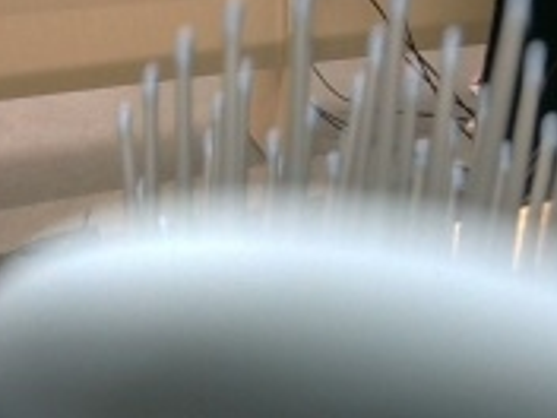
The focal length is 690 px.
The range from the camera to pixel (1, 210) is 1.78 metres.
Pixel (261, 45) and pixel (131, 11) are 0.32 metres apart.
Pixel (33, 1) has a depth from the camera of 1.44 metres.
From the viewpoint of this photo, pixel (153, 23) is 1.56 metres away.
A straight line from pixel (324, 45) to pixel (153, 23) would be 0.40 metres long.
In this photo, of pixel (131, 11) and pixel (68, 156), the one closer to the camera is pixel (131, 11).
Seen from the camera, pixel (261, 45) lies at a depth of 1.68 metres.
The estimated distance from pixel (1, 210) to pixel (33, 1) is 0.58 metres.
